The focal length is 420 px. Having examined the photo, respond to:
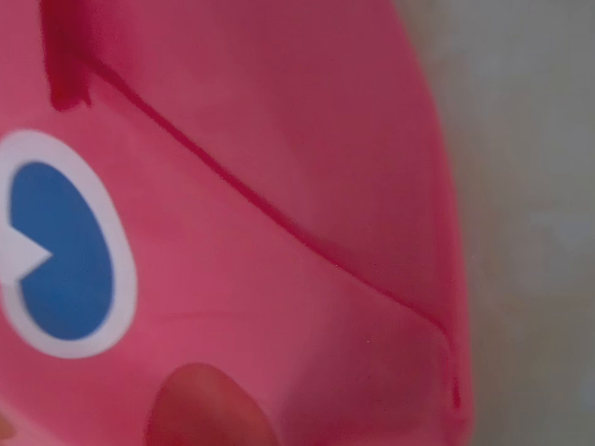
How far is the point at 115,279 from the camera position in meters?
0.10

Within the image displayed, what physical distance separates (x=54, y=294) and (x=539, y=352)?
0.11m

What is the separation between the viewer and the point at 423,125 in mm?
69

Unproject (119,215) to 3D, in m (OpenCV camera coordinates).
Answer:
(-0.039, -0.001, 0.091)

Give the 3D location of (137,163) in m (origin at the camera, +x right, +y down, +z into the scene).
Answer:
(-0.032, -0.011, 0.084)

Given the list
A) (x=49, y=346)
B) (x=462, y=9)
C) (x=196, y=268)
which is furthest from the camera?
(x=49, y=346)

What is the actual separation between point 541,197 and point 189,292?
0.226 ft

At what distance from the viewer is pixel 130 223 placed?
91 millimetres

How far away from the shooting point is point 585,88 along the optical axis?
60 mm

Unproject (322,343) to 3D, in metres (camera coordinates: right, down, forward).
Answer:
(0.005, 0.023, 0.082)

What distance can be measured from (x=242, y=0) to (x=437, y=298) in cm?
5.7

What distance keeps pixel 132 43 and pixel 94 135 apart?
20mm

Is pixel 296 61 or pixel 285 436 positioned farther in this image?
pixel 285 436

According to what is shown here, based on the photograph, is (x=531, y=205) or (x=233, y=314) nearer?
(x=531, y=205)

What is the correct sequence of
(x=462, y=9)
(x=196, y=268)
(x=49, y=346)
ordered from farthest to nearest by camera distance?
(x=49, y=346) → (x=196, y=268) → (x=462, y=9)

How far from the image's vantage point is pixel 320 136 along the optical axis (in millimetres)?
72

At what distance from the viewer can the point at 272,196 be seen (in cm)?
7.7

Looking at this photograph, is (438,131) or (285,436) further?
(285,436)

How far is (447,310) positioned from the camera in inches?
2.92

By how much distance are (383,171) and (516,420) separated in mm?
49

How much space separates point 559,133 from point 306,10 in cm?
4.2

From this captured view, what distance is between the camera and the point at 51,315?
0.363 feet

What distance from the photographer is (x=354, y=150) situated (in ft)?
0.24
